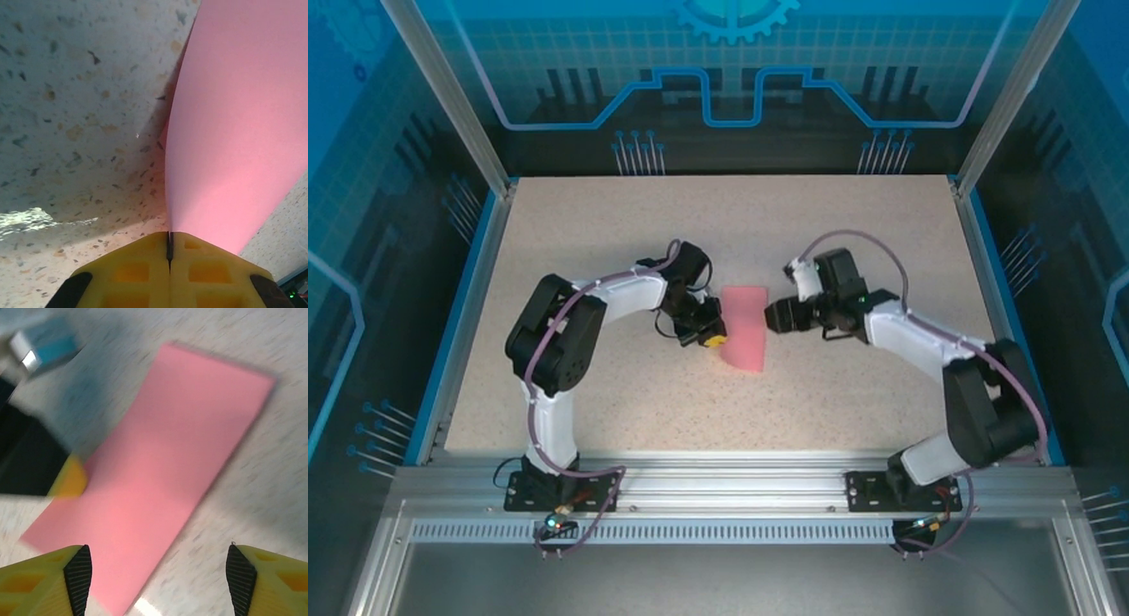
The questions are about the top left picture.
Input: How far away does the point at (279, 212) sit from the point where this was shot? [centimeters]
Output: 17.8 cm
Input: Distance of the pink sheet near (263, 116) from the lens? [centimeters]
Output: 9.8 cm
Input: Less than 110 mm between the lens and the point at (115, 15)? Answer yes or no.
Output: Yes
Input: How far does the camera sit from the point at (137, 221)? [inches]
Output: 3.9 in
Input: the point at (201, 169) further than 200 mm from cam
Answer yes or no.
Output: No
